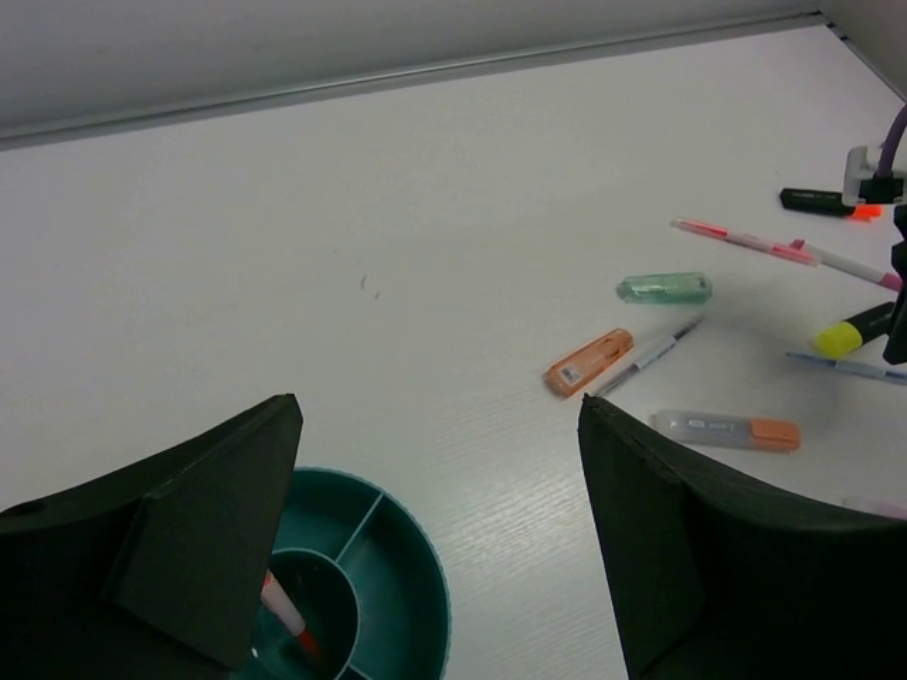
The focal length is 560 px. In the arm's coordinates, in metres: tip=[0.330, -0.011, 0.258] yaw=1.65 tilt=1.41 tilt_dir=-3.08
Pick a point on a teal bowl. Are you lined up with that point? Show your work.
Teal bowl: pixel (379, 615)
Spot straight below the gripper: (412, 537)
Gap right in the image ≈ -0.016 m
Gap up in the image ≈ -0.033 m
Image right, in the arm's axes = (cos(yaw), sin(yaw)) = (cos(1.65), sin(1.65)) = (-0.079, 0.997)
Image up, in the arm's axes = (-sin(yaw), cos(yaw)) = (-0.997, -0.079)
Move = gap right × image right + gap up × image up = -0.016 × (-0.079, 0.997) + (-0.033) × (-0.997, -0.079) = (0.034, -0.013) m
Target = tip + move = (0.330, -0.011) + (0.034, -0.013) = (0.364, -0.024) m
Length of the move = √(0.034² + (-0.013)²) = 0.036 m
Lined up (within 0.02 m)? 0.036 ≥ 0.02, so no
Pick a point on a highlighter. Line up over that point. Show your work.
Highlighter: pixel (574, 371)
Spot straight below the gripper: (412, 537)
Gap right in the image ≈ 0.126 m
Gap up in the image ≈ 0.143 m
Image right, in the arm's axes = (cos(yaw), sin(yaw)) = (cos(1.65), sin(1.65)) = (-0.079, 0.997)
Image up, in the arm's axes = (-sin(yaw), cos(yaw)) = (-0.997, -0.079)
Move = gap right × image right + gap up × image up = 0.126 × (-0.079, 0.997) + 0.143 × (-0.997, -0.079) = (-0.153, 0.114) m
Target = tip + move = (0.330, -0.011) + (-0.153, 0.114) = (0.177, 0.103) m
Length of the move = √((-0.153)² + 0.114²) = 0.191 m
Already lined up (within 0.02 m)? 0.191 ≥ 0.02, so no
